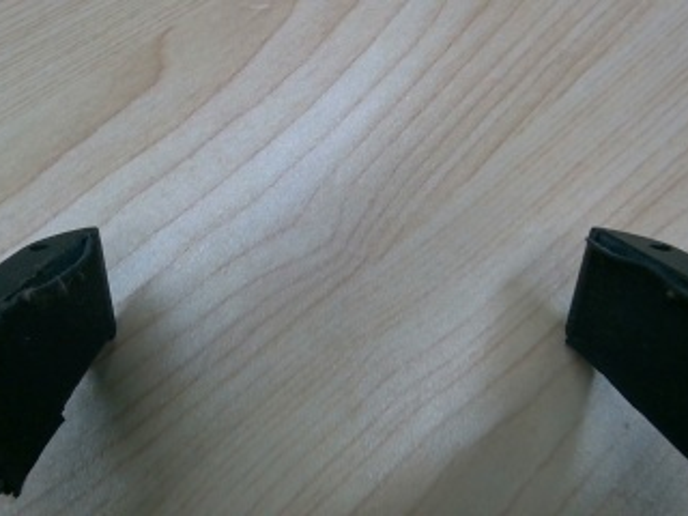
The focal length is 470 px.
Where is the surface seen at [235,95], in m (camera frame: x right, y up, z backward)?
(-0.027, 0.041, -0.114)

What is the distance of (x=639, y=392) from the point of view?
2.96 inches

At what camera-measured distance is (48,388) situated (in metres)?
0.062

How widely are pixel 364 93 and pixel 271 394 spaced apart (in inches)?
2.99

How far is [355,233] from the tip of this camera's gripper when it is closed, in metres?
0.016

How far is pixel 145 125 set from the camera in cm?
10.8

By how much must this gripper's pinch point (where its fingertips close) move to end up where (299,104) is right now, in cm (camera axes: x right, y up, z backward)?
(-1.2, 4.5, -0.2)

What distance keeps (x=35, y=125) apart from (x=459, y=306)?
0.349 ft

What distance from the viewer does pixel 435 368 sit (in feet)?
0.305

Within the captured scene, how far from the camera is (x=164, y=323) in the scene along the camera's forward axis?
9.1cm

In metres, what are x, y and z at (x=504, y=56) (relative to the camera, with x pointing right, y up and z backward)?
(0.042, 0.053, -0.126)

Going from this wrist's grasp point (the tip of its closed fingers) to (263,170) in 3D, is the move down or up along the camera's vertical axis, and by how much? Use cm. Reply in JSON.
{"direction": "up", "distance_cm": 2.7}

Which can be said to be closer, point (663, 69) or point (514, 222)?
point (514, 222)

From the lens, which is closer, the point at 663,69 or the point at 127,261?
the point at 127,261

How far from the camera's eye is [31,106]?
0.352ft

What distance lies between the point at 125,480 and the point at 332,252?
5.8 cm

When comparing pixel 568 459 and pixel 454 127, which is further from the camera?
pixel 454 127

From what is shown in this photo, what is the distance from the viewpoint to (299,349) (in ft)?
0.300

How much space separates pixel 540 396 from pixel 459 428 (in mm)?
18

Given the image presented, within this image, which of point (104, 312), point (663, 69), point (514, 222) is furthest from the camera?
point (663, 69)

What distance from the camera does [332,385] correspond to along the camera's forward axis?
0.090m

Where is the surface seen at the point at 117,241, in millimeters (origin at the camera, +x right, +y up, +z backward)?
(-49, 3, -96)

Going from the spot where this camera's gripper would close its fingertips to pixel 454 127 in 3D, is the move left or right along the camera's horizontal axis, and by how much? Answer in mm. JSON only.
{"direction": "right", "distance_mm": 26}

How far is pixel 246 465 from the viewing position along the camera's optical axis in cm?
8.3

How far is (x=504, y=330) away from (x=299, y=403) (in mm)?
44

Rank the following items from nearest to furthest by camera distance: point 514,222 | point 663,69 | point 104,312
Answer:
point 104,312, point 514,222, point 663,69

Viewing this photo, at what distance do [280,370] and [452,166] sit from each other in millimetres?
61
